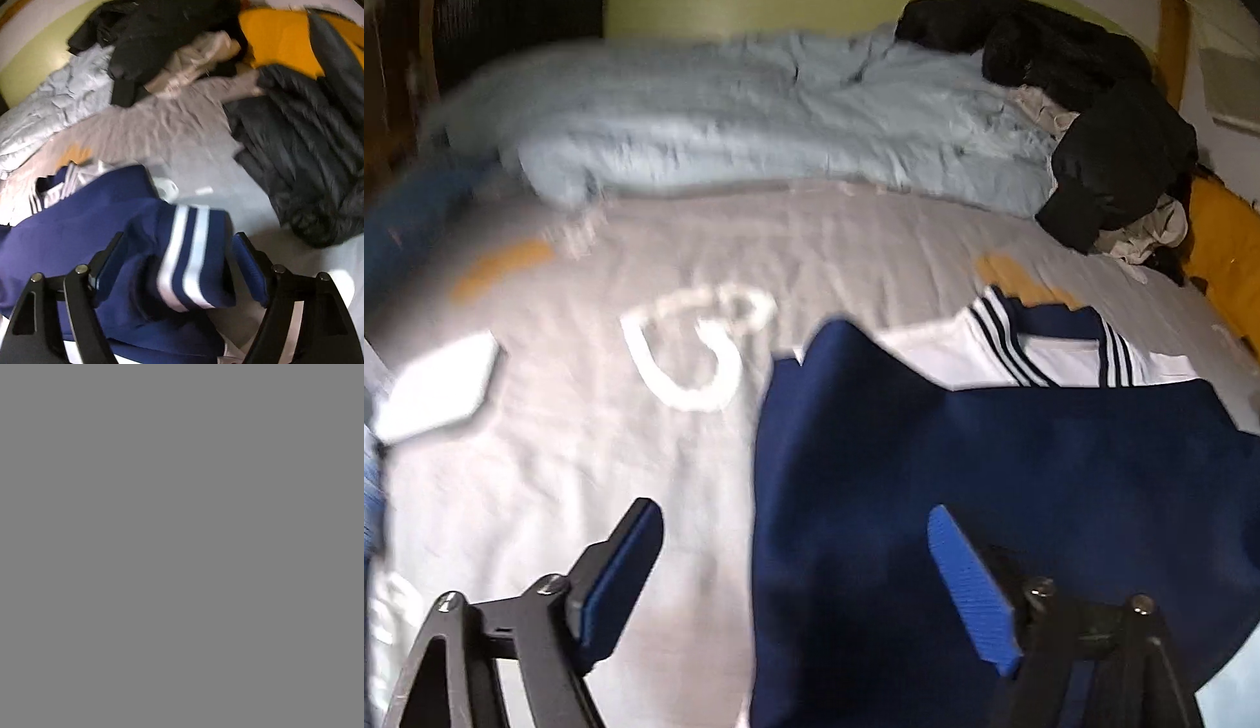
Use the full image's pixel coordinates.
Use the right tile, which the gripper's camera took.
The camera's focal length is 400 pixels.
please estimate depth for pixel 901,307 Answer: around 32.6 centimeters
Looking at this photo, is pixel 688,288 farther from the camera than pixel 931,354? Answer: yep
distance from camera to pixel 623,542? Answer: around 7.9 centimeters
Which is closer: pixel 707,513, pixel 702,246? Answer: pixel 707,513
